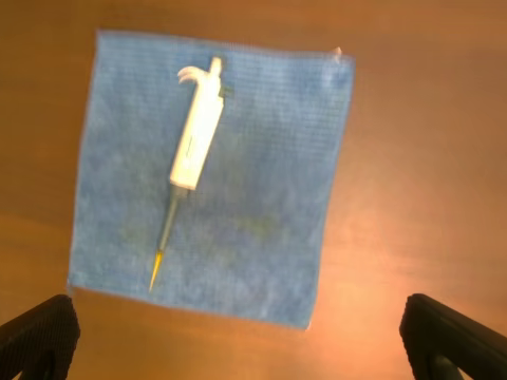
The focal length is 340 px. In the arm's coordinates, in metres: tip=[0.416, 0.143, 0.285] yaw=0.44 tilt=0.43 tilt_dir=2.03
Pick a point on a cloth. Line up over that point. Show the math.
Cloth: pixel (241, 263)
Going straight down, the gripper lands at: (249, 214)
Gap right in the image ≈ -0.008 m
Gap up in the image ≈ -0.057 m
Image right, in the arm's axes = (cos(yaw), sin(yaw)) = (cos(0.44), sin(0.44)) = (0.905, 0.426)
Image up, in the arm's axes = (-sin(yaw), cos(yaw)) = (-0.426, 0.905)
Move = gap right × image right + gap up × image up = -0.008 × (0.905, 0.426) + (-0.057) × (-0.426, 0.905) = (0.017, -0.055) m
Goal = tip + move = (0.416, 0.143) + (0.017, -0.055) = (0.433, 0.088) m
Distance to move = √(0.017² + (-0.055)²) = 0.058 m
Lined up before moving (within 0.02 m)? 0.058 ≥ 0.02, so no
